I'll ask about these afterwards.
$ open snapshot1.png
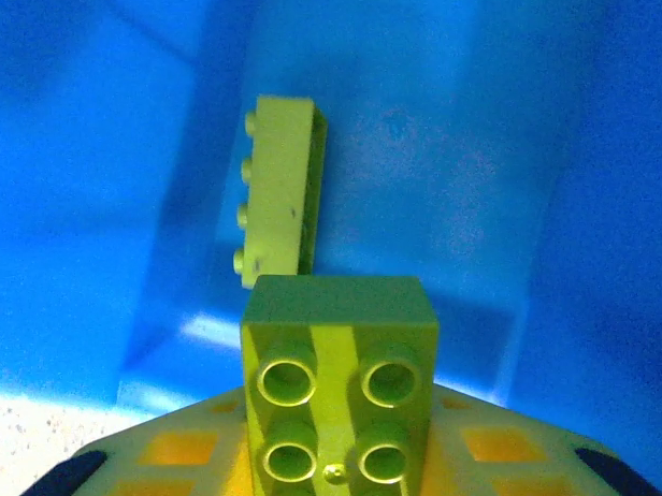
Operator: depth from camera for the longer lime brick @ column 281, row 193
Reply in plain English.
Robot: About 14.1 centimeters.
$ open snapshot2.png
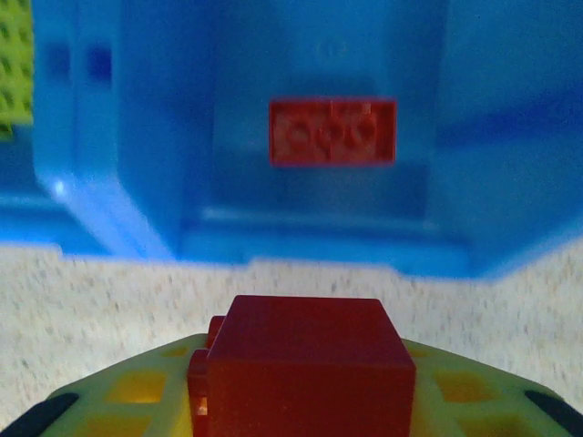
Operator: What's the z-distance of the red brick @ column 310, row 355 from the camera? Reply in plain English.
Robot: 6.9 centimeters or so.
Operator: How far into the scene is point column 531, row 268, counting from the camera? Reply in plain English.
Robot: Close to 21.4 centimeters.
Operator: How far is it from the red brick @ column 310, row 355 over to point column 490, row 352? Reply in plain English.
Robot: Straight line: 20.1 centimeters.
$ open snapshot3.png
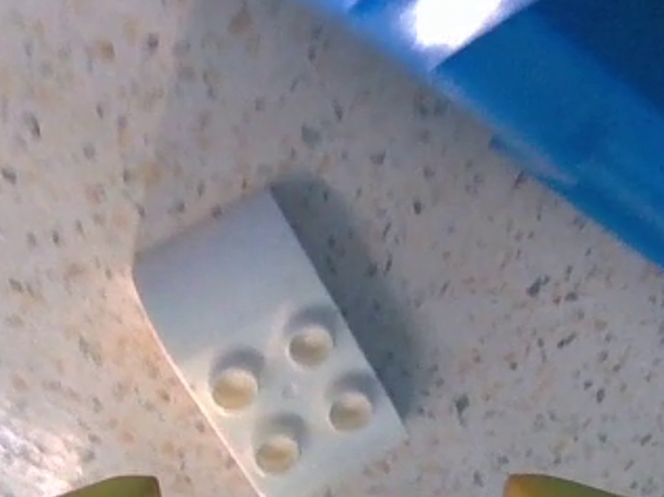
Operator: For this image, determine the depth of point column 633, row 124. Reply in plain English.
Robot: Around 11.6 centimeters.
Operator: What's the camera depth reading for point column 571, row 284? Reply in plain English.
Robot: Close to 18.6 centimeters.
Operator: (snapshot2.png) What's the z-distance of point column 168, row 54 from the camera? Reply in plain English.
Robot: Close to 12.6 centimeters.
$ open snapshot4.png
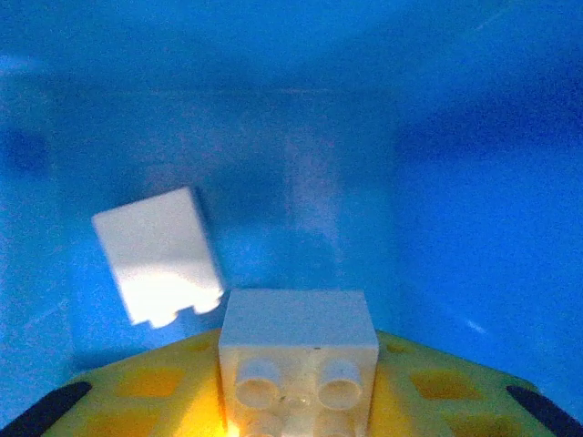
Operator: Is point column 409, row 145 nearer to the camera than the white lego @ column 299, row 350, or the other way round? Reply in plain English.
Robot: Closer: the white lego @ column 299, row 350
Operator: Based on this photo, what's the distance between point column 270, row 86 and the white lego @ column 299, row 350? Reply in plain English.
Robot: About 9.2 centimeters apart.
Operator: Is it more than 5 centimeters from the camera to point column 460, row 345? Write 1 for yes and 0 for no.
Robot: 1
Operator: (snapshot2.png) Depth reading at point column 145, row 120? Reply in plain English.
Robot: Looks like 11.2 centimeters.
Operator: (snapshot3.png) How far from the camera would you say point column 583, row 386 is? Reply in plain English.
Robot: About 19.5 centimeters.
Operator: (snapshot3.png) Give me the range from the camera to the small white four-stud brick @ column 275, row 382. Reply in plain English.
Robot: Looks like 15.5 centimeters.
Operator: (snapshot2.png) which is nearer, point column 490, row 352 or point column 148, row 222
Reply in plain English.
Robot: It looks like point column 148, row 222 is nearer.
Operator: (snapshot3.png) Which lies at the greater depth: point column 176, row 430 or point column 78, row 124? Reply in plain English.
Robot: point column 176, row 430
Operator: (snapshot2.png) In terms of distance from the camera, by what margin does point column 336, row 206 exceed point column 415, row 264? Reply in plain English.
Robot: Close to 4.8 centimeters.
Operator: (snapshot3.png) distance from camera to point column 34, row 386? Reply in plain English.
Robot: Estimated at 16.7 centimeters.
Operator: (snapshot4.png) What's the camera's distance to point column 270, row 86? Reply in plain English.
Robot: It's roughly 12.6 centimeters from the lens.
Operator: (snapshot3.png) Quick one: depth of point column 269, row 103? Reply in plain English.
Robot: It's 15.9 centimeters away.
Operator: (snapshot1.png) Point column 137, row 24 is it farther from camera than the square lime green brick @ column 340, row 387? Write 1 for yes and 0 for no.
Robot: 1
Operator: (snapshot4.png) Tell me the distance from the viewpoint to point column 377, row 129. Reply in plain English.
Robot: That's 13.2 centimeters.
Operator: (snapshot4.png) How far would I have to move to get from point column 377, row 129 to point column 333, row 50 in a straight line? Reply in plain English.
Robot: It comes to 4.2 centimeters.
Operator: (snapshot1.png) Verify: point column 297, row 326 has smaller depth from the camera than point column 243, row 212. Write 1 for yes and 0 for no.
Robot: 1
